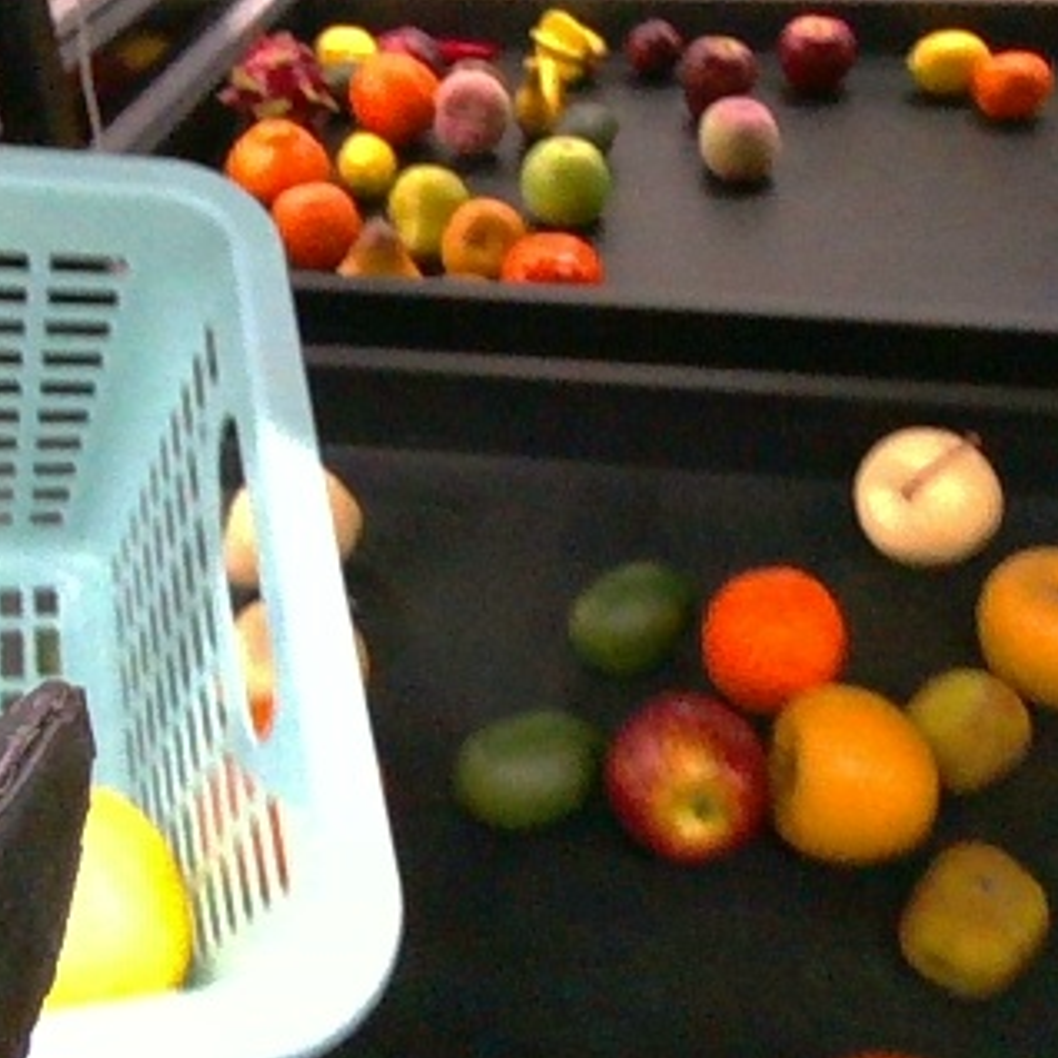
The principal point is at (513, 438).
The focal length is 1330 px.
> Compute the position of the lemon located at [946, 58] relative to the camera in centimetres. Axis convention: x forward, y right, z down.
149.3, 49.0, -43.1
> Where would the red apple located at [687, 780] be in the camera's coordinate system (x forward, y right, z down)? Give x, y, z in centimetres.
65.3, 8.6, 16.8
